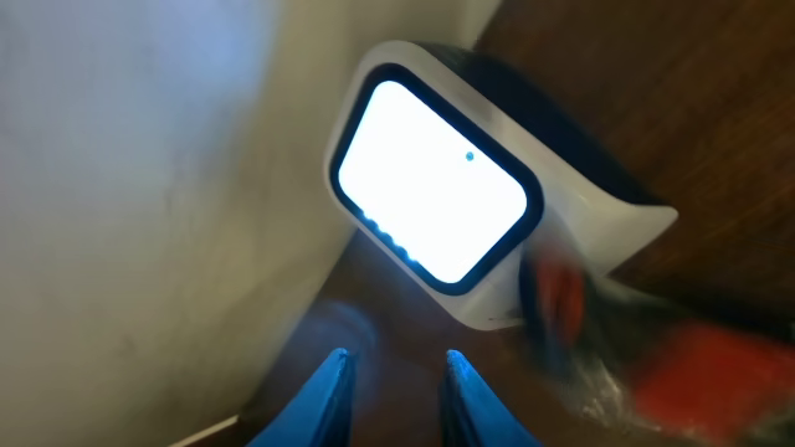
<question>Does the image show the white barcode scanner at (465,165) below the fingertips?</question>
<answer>no</answer>
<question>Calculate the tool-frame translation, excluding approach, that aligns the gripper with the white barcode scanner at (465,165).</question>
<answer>26 millimetres right, 28 millimetres up</answer>
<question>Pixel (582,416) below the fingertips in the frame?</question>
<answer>yes</answer>
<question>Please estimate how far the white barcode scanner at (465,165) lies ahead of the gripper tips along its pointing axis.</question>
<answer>about 75 millimetres</answer>
